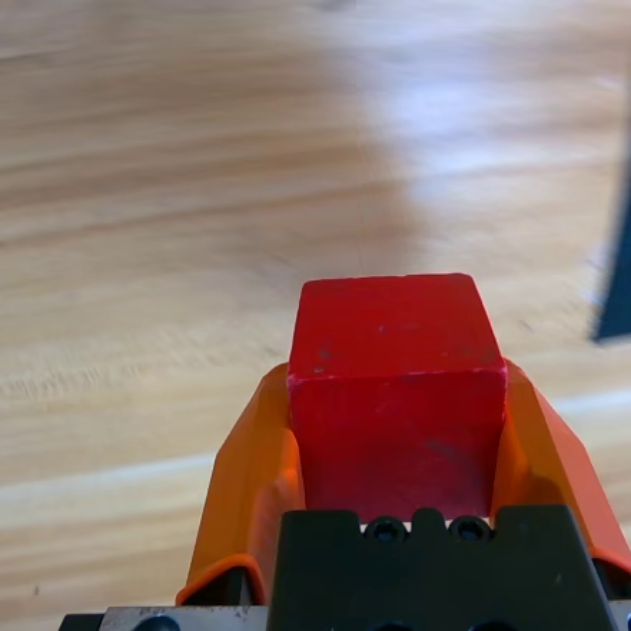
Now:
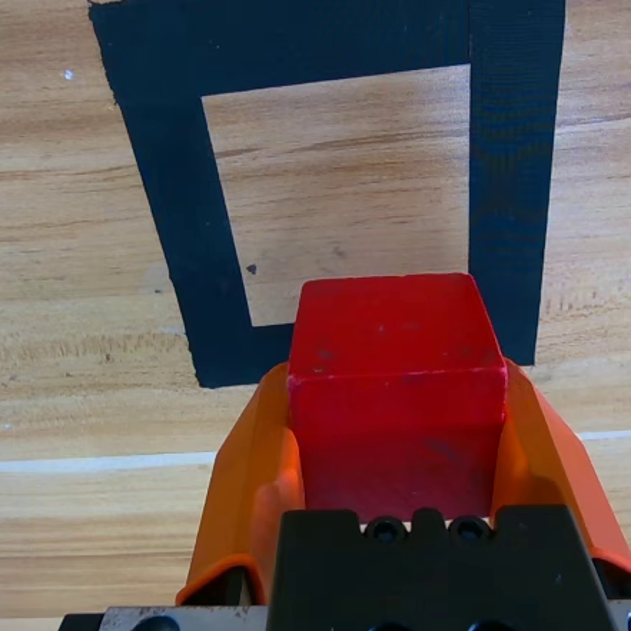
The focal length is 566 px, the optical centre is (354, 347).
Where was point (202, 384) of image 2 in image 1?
[591, 342]
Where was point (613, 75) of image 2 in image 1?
out of view
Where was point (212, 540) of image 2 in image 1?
on the gripper
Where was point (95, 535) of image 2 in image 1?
hidden
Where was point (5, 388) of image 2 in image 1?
hidden
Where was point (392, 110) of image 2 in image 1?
out of view
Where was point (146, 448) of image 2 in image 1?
hidden
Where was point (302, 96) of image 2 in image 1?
out of view
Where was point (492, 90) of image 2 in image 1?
out of view
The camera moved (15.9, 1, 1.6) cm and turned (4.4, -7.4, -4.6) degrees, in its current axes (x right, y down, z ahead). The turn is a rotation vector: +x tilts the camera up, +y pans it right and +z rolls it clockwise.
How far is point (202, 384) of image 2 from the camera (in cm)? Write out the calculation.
Match in image 1: (591, 342)
Lens distortion: small
With the camera's turn undone = (591, 342) rotated by (-4.4, 7.4, 4.6) degrees = (681, 410)
Parallax in x = 681 - 202 = 479 px
Pixels from centre = 681 - 354 = 327 px
Depth = (focal length * move right - pixels from centre * move ahead) / parallax = (566 * 15.9 - 327 * 1.6) / 479 = (8999.4 - 523.2) / 479 = 8476.2 / 479 = 17.7 cm
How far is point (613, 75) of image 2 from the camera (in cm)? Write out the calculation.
Match in image 1: out of view, so can't triangulate
Depth by eye ≈ 12.6 cm
